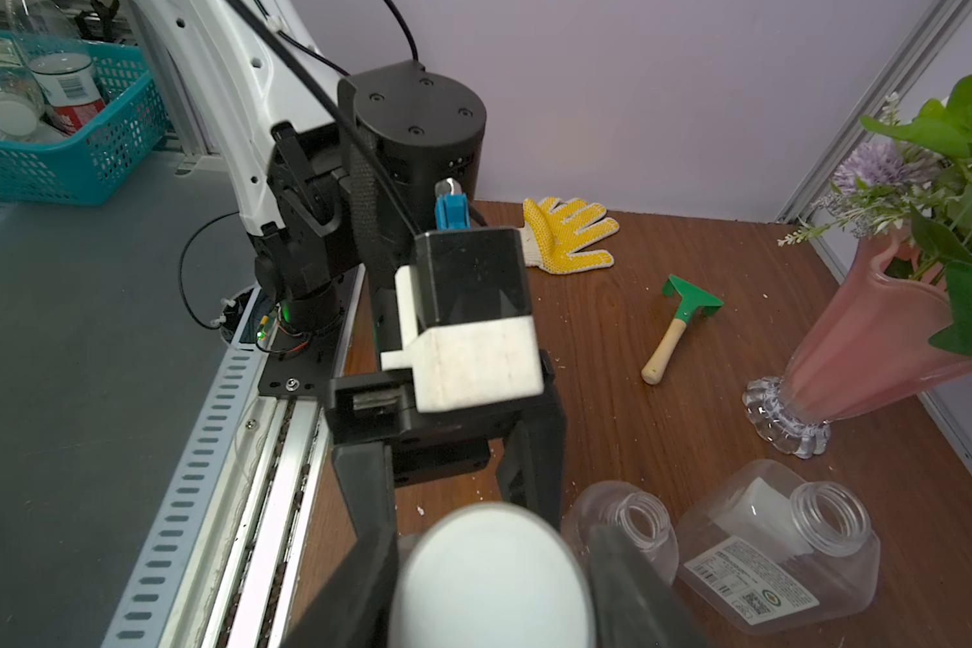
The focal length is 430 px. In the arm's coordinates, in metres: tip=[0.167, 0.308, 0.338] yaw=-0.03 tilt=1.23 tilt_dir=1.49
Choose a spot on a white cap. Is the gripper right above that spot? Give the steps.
White cap: at (494, 589)
Where the gripper would land: (477, 550)
Gap right in the image ≈ 0.000 m
Gap up in the image ≈ -0.010 m
Image right, in the arm's axes = (cos(yaw), sin(yaw)) = (cos(-0.03), sin(-0.03)) = (1.000, -0.030)
Image up, in the arm's axes = (-sin(yaw), cos(yaw)) = (0.030, 1.000)
Move = gap right × image right + gap up × image up = 0.000 × (1.000, -0.030) + (-0.010) × (0.030, 1.000) = (0.000, -0.010) m
Goal = tip + move = (0.167, 0.308) + (0.000, -0.010) = (0.167, 0.298) m
Length of the move = √(0.000² + (-0.010)²) = 0.010 m
Lined up (within 0.02 m)? 0.010 < 0.02, so yes
